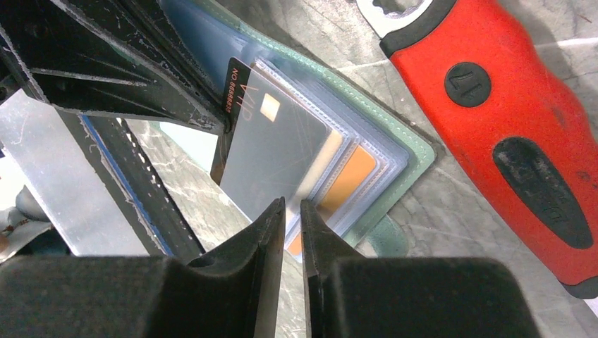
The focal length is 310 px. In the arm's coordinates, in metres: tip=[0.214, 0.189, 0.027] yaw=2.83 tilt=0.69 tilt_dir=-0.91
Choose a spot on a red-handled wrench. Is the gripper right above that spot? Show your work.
Red-handled wrench: pixel (505, 114)
Spot straight below the gripper: (317, 185)
Error right in the image ≈ 0.075 m
Error up in the image ≈ 0.059 m
Image right, in the arm's axes = (cos(yaw), sin(yaw)) = (cos(2.83), sin(2.83)) = (-0.952, 0.307)
Image up, in the arm's axes = (-sin(yaw), cos(yaw)) = (-0.307, -0.952)
Move = error right × image right + error up × image up = 0.075 × (-0.952, 0.307) + 0.059 × (-0.307, -0.952) = (-0.090, -0.033) m
Goal = tip + move = (0.214, 0.189) + (-0.090, -0.033) = (0.124, 0.156) m
Length of the move = √((-0.090)² + (-0.033)²) = 0.096 m
Lined up (within 0.02 m)? 0.096 ≥ 0.02, so no
